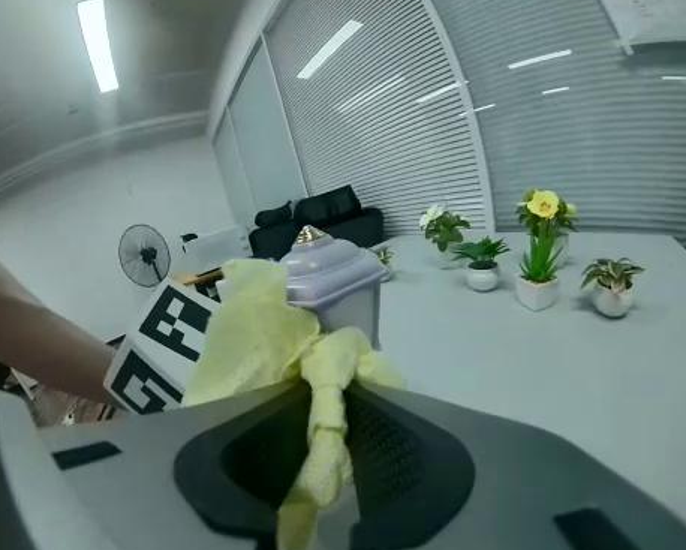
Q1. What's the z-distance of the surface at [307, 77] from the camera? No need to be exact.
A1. Estimated at 43 in.

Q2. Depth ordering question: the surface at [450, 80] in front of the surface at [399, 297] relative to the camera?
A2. no

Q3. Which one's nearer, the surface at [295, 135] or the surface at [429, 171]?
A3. The surface at [429, 171] sits closer.

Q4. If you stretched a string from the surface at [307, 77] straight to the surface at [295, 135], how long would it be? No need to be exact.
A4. About 16 in.

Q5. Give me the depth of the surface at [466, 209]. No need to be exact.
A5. It's about 31 in away.

